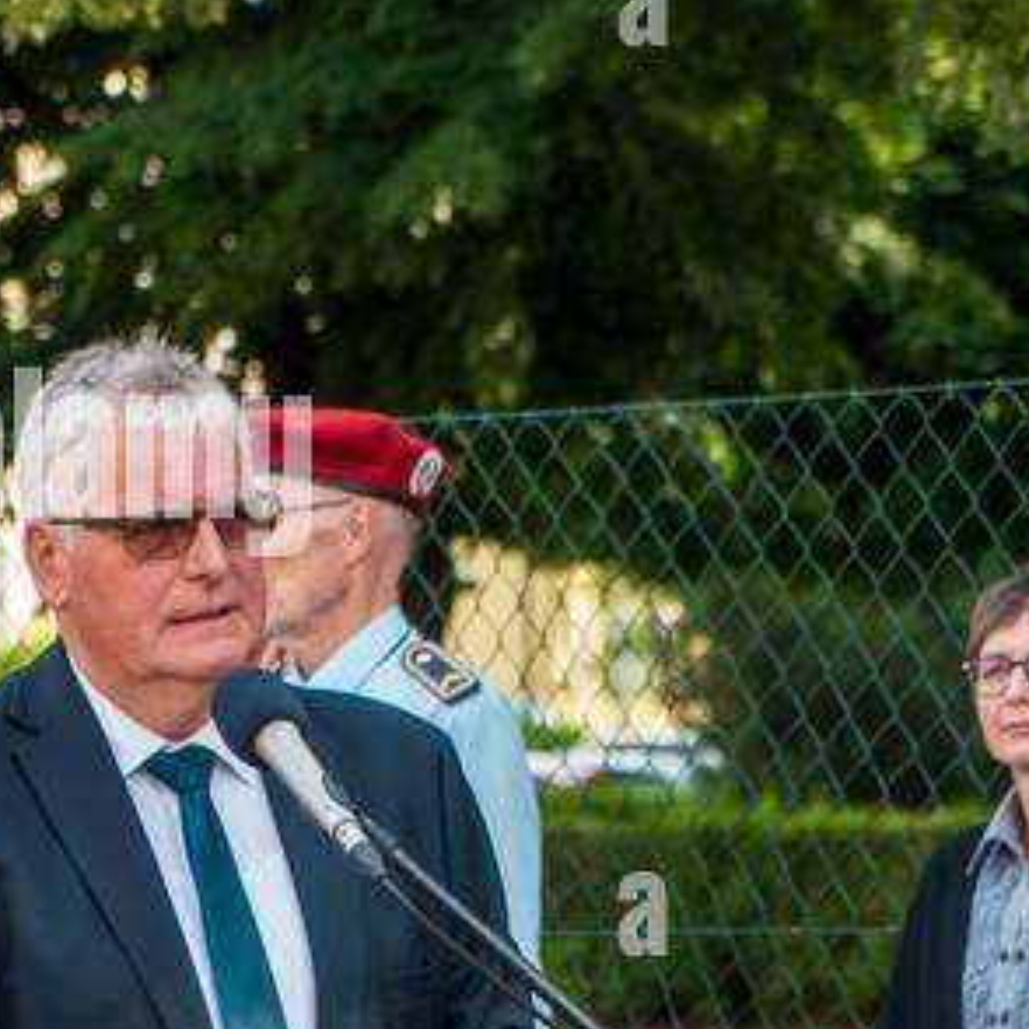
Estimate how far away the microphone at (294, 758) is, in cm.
444.9
